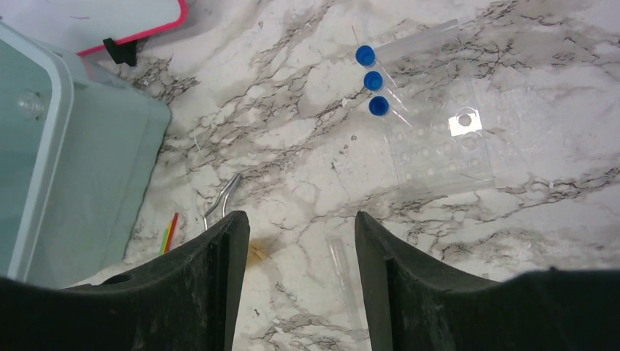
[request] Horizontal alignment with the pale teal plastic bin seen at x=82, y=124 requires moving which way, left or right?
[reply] left
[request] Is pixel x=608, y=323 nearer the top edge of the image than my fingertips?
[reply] no
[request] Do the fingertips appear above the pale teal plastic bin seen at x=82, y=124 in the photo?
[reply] no
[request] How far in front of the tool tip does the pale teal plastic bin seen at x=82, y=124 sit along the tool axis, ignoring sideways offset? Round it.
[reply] 0.15m
